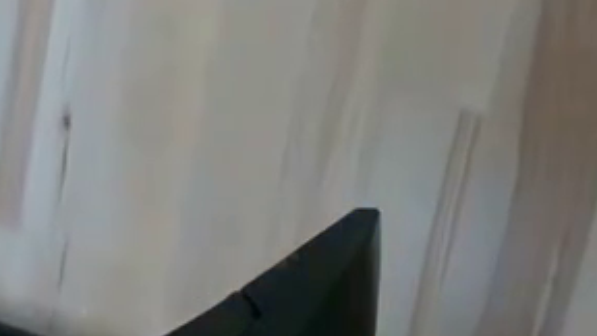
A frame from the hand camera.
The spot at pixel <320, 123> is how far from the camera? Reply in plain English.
The spot at pixel <320, 123> appears at a camera distance of 31.8 centimetres.

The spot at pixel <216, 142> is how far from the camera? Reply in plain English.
The spot at pixel <216, 142> appears at a camera distance of 34.0 centimetres.

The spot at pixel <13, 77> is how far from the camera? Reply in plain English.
The spot at pixel <13, 77> appears at a camera distance of 38.1 centimetres.

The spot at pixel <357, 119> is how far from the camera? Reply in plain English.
The spot at pixel <357, 119> appears at a camera distance of 31.0 centimetres.

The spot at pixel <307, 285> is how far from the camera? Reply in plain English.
The spot at pixel <307, 285> appears at a camera distance of 8.1 centimetres.

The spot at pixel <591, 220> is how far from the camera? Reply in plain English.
The spot at pixel <591, 220> appears at a camera distance of 27.5 centimetres.

